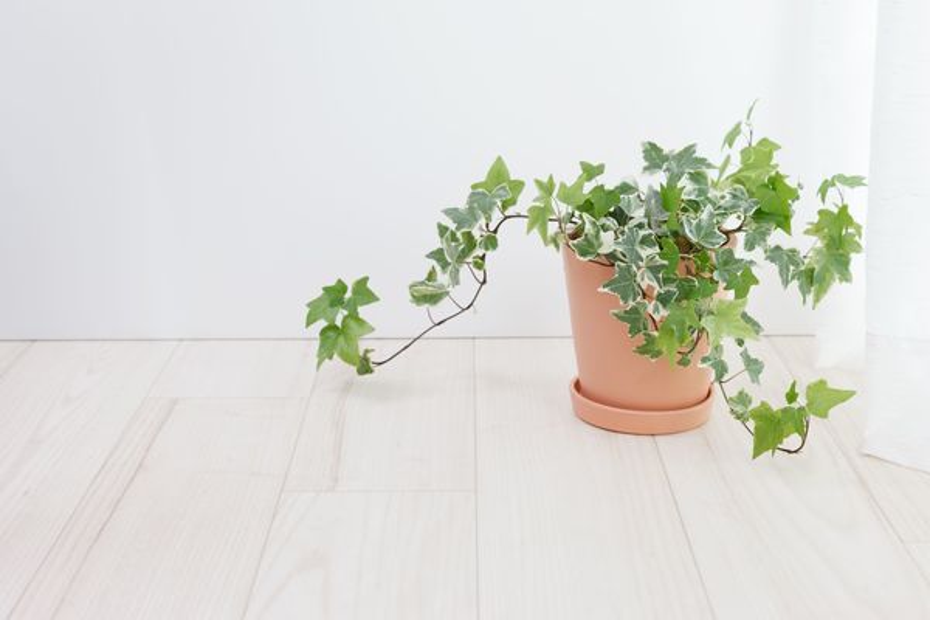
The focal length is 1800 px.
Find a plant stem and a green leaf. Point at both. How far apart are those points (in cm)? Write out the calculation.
Plant stem: pixel (459, 306), depth ≈ 169.6 cm
Green leaf: pixel (775, 202), depth ≈ 145.5 cm
Gap across the image ≈ 26.9 cm
Depth gap = 169.6 − 145.5 = 24.1 cm
Total distance = √(gap across the image² + depth gap²) = √(26.9² + 24.1²) = 36.1 cm
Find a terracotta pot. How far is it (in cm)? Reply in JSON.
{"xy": [625, 371], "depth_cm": 152.9}
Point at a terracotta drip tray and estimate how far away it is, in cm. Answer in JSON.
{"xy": [639, 417], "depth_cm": 153.9}
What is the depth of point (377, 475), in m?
1.486
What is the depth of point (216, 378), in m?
1.670
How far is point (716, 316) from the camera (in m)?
1.436
